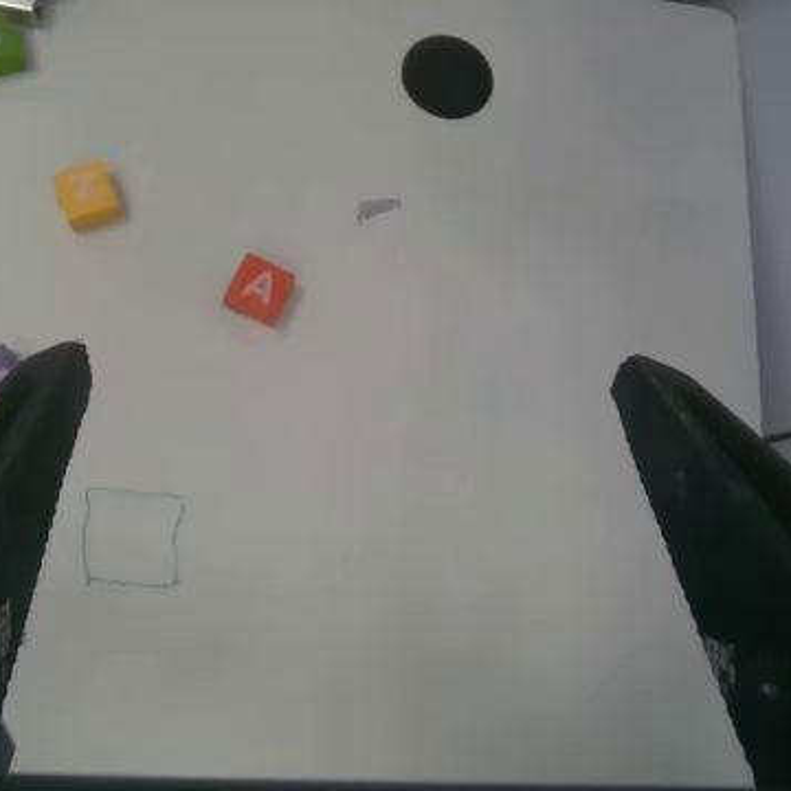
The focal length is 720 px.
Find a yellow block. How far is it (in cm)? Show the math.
Location: (88, 196)
Endpoints: (77, 165), (98, 224)
Size in pixels = sqrt((98 - 77)^2 + (224 - 165)^2) = 63 px
True size ≈ 3.5 cm
Depth = focal length * true size / size in pixels = 720 * 3.5 / 63 = 40.0 cm
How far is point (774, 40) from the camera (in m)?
0.445
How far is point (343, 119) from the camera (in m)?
0.436
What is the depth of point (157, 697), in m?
0.361
